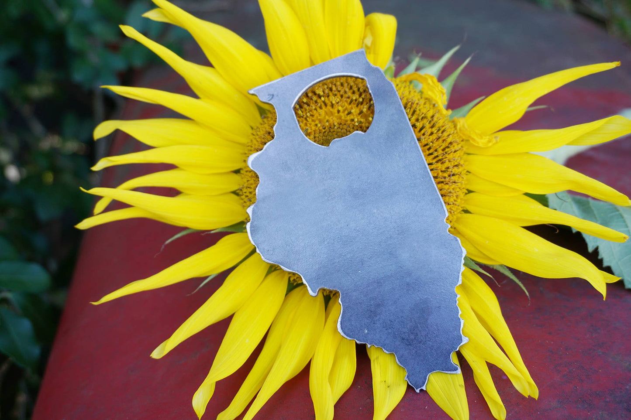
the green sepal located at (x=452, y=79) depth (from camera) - 21.7 cm
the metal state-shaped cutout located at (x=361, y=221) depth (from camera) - 19.1 cm
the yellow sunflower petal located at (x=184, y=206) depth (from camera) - 20.1 cm
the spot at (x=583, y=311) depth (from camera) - 20.8 cm
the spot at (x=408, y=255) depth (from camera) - 19.0 cm
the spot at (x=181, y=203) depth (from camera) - 20.0 cm
